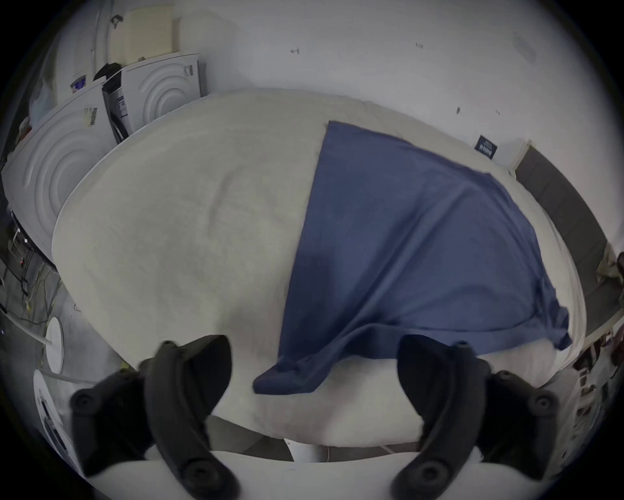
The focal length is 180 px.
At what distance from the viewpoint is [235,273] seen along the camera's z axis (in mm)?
156

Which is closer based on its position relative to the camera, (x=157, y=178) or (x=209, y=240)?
(x=209, y=240)

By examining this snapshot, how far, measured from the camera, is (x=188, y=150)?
0.899ft

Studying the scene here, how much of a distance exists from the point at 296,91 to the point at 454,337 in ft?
3.582

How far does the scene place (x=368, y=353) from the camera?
128mm

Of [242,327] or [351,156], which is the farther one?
[351,156]

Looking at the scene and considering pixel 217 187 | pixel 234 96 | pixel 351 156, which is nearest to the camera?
pixel 217 187

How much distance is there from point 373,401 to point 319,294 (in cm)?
10.3

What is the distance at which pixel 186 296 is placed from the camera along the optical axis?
0.451 feet

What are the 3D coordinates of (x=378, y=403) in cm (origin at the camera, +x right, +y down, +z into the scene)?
(5.3, 12.3, 11.0)

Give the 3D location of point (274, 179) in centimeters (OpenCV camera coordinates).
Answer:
(-5.1, -9.5, 23.4)

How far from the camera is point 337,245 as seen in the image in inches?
7.26

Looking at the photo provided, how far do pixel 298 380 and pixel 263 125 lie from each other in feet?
1.490

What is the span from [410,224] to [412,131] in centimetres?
54.1

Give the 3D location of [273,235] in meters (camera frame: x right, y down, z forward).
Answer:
(-0.039, -0.015, 0.183)

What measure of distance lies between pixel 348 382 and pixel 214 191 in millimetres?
255

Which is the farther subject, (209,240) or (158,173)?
(158,173)

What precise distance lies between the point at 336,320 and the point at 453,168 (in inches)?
20.07

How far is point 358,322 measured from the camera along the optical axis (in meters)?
0.141

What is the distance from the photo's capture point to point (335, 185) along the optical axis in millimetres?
240

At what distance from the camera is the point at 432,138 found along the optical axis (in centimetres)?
52.6

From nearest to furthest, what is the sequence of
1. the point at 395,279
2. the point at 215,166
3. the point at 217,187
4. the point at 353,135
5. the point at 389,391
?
1. the point at 389,391
2. the point at 395,279
3. the point at 217,187
4. the point at 215,166
5. the point at 353,135

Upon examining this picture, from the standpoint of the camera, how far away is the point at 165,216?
7.17 inches
